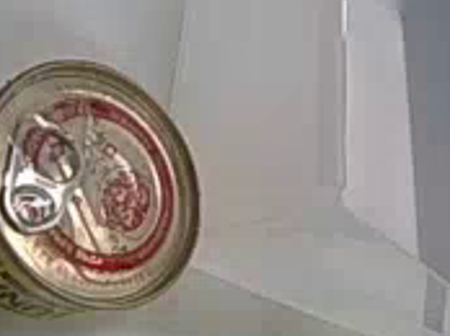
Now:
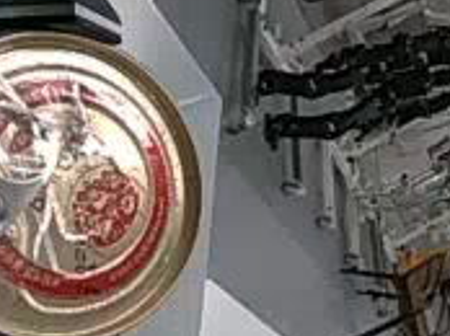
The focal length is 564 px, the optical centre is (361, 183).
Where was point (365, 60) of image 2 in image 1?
out of view
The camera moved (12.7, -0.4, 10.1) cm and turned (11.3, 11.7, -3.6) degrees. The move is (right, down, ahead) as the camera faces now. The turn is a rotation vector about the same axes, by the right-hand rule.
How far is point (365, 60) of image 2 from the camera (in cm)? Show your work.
In image 1: out of view, so can't triangulate
Depth by eye ≈ 280.4 cm
